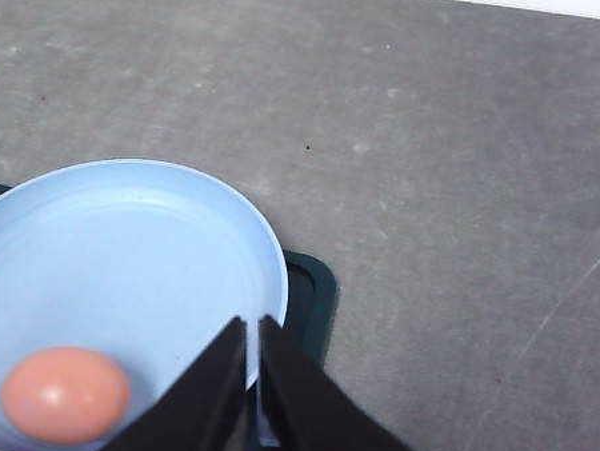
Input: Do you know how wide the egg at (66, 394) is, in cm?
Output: 6
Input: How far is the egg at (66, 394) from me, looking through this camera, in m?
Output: 0.27
